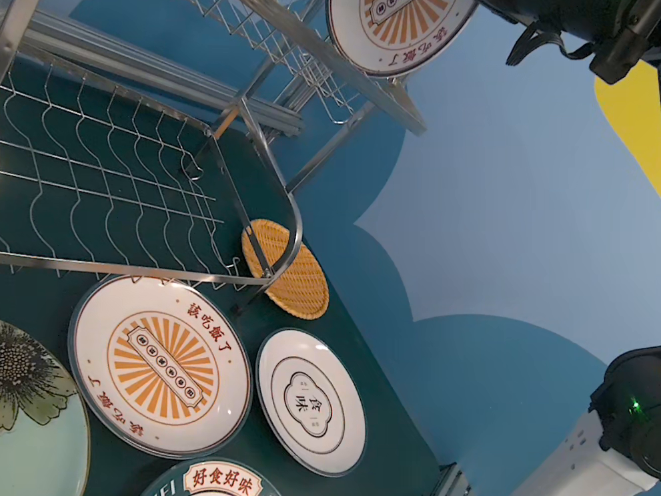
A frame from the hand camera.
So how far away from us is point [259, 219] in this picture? 73.7 centimetres
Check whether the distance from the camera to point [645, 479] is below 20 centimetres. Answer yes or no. no
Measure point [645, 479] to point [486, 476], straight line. 46.0 centimetres
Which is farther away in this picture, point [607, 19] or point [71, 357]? point [71, 357]
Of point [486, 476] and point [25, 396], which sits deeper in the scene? point [486, 476]
